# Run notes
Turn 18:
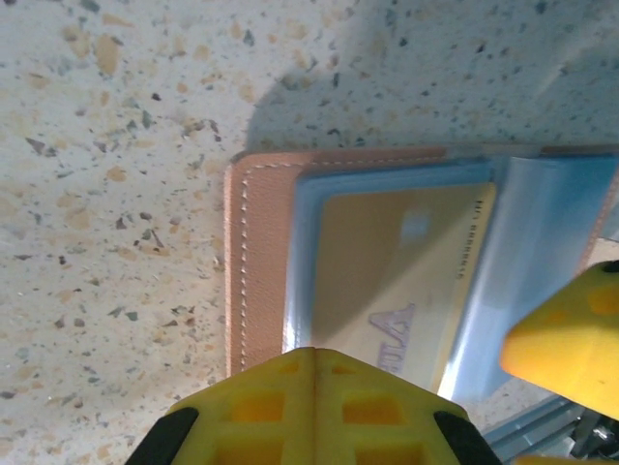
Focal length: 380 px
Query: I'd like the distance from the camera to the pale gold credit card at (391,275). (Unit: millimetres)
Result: 101 millimeters
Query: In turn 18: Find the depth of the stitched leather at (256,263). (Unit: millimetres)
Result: 87 millimeters
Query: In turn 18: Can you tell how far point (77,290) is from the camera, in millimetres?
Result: 73 millimeters
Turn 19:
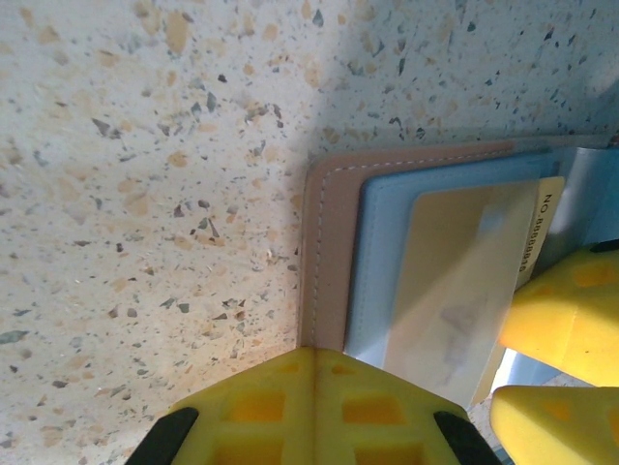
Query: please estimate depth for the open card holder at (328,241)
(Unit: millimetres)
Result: 82 millimeters
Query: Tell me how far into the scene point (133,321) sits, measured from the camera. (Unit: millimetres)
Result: 75 millimeters
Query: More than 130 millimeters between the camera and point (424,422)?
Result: Nope
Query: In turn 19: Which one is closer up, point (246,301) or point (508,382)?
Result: Point (246,301)
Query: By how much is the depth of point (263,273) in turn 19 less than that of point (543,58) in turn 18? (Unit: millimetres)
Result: 25 millimeters
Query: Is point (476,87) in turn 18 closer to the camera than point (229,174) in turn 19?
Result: Nope
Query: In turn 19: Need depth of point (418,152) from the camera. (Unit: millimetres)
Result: 85 millimeters
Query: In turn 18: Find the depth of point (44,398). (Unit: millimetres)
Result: 79 millimeters
